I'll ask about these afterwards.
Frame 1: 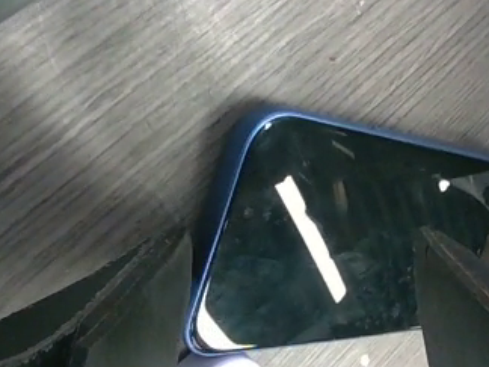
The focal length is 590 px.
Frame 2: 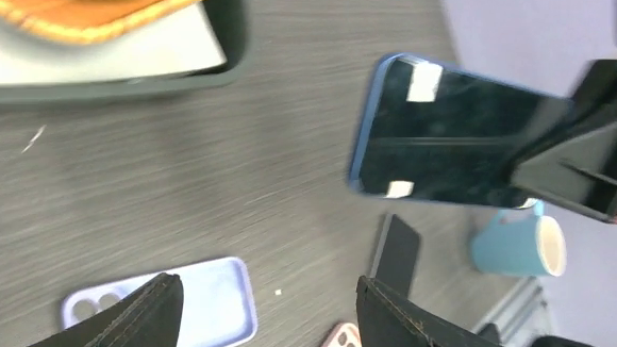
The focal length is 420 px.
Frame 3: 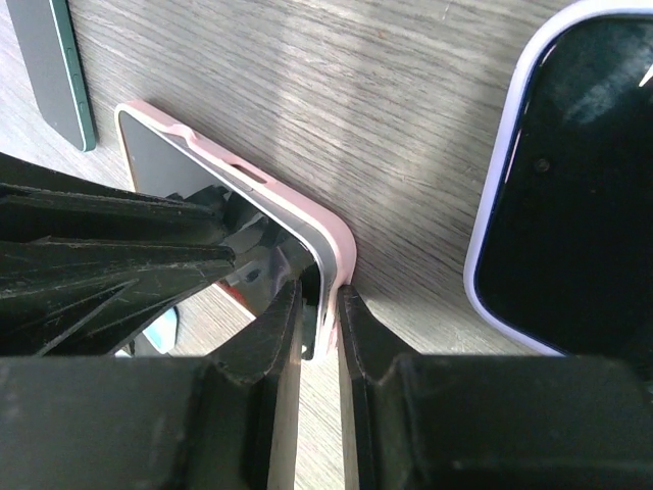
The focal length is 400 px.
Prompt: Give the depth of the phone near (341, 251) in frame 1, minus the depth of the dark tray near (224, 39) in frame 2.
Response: -17.2cm

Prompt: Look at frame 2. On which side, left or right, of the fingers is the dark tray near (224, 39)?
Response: left

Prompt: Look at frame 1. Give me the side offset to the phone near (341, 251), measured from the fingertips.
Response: right: 1.2cm

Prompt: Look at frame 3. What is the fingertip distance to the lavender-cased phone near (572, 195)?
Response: approximately 9.2cm

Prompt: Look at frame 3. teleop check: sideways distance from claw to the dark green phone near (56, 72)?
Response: left: 16.2cm

